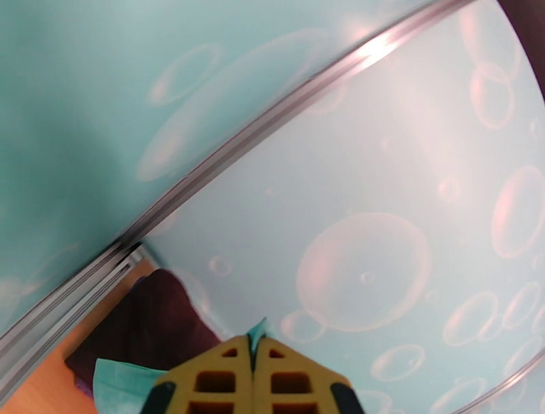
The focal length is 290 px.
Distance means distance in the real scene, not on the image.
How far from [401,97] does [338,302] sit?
0.422 m

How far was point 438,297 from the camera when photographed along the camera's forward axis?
0.516m

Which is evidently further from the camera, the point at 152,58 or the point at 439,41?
the point at 439,41

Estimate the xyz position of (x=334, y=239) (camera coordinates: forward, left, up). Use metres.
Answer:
(0.519, -0.147, -0.056)

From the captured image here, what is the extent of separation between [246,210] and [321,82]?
26.3cm

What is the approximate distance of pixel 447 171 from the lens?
43.2 centimetres

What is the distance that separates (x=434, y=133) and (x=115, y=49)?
50.4 centimetres

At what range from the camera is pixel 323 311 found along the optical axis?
57.6 centimetres

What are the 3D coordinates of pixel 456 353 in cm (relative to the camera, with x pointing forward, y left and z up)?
(55.8, -56.6, -40.6)

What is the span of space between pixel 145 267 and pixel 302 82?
1.478 ft

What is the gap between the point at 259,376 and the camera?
0.205ft

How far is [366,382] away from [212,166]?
0.688 metres

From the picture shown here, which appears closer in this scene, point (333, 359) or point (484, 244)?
point (484, 244)

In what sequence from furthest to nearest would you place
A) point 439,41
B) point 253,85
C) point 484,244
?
point 484,244 → point 439,41 → point 253,85

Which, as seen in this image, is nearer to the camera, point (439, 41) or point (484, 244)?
point (439, 41)

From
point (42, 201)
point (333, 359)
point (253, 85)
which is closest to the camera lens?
point (42, 201)

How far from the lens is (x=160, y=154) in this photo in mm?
246

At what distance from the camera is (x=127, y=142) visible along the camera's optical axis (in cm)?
16.0

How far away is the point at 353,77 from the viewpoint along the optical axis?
0.417 metres

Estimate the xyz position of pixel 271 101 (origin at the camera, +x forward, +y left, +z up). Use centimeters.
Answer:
(38.9, -2.3, 15.3)

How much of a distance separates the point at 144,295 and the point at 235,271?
0.207 m

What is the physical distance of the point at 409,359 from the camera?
0.586 meters

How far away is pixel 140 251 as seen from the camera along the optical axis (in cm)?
57.7
